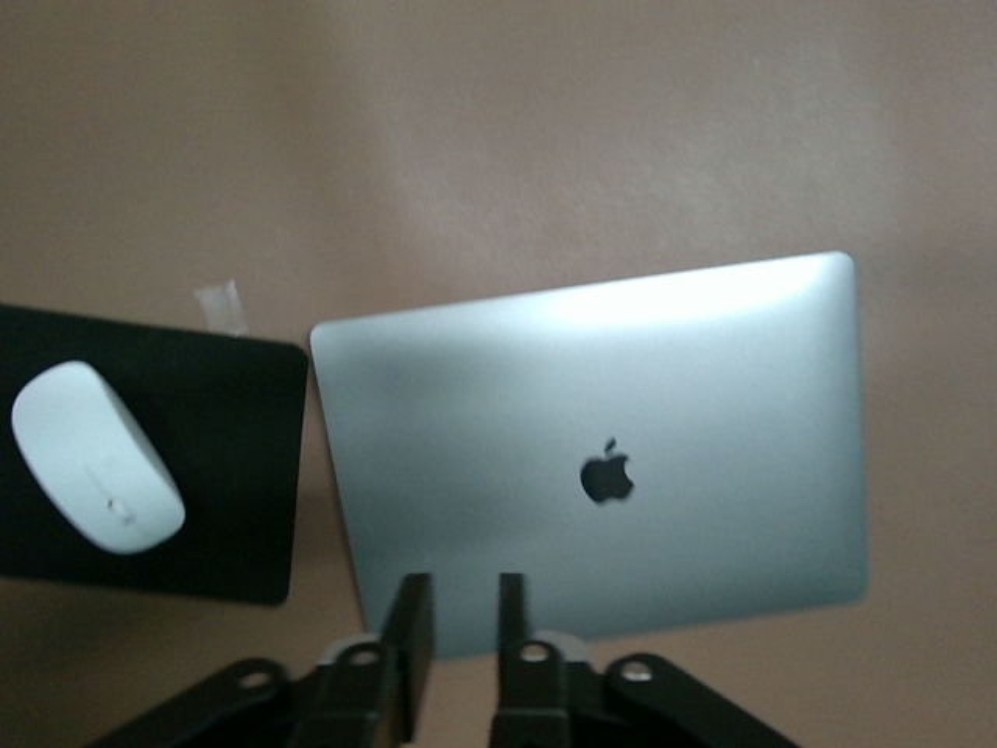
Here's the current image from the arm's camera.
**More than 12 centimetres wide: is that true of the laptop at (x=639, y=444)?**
Yes.

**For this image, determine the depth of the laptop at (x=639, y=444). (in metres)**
Around 0.345 metres.

